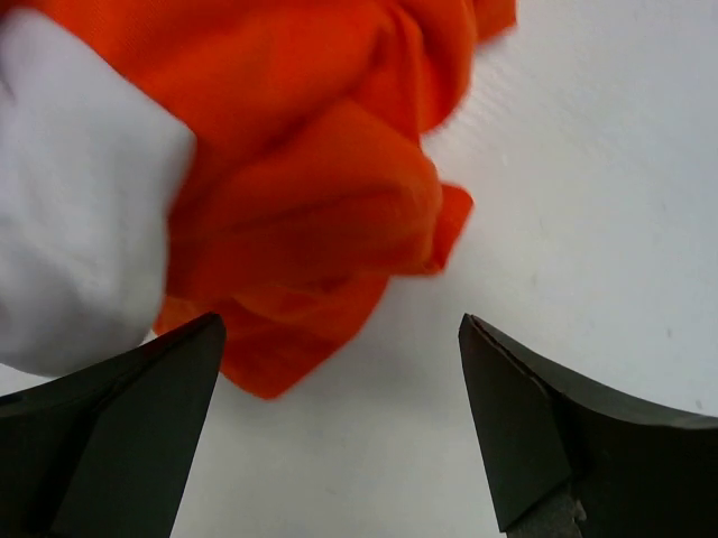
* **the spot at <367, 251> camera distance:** 13 cm
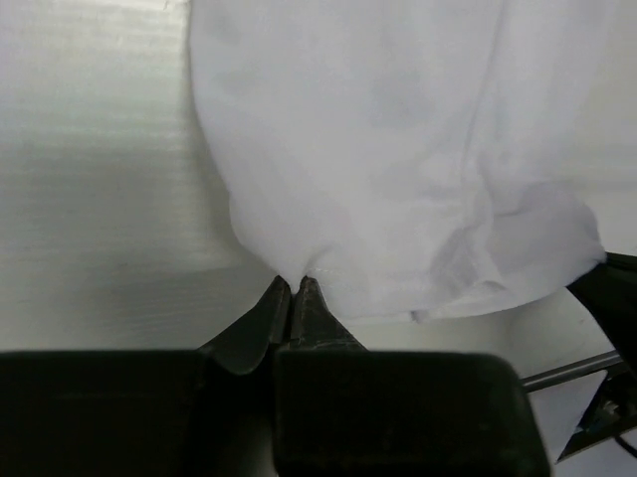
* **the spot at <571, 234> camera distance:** 20 cm
